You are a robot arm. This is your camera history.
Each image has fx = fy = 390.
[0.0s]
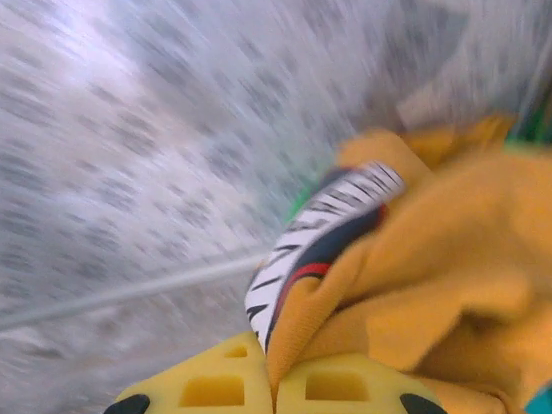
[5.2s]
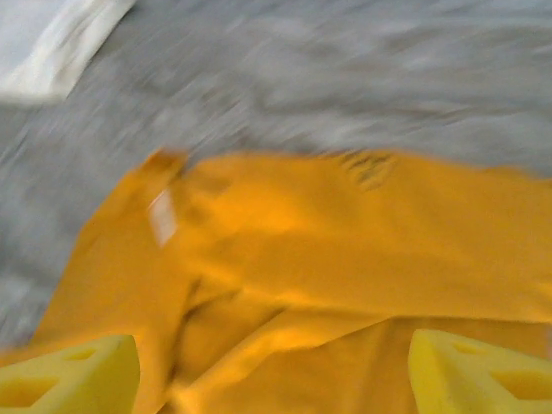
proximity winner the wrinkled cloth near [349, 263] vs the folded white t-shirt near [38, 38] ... wrinkled cloth
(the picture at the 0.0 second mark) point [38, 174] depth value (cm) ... 34.7
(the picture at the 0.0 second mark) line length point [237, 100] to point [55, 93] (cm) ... 13.6
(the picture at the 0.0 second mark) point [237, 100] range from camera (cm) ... 31.7
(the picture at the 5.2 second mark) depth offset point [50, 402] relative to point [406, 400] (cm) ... -20.7
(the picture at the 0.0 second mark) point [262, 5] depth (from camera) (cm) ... 25.6
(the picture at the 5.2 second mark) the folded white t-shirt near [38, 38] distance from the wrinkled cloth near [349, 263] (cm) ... 51.8
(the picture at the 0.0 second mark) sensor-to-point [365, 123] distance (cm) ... 36.1
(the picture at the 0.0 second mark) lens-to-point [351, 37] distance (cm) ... 28.6
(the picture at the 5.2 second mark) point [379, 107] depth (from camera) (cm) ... 38.4
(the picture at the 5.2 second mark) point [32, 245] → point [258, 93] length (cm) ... 29.9
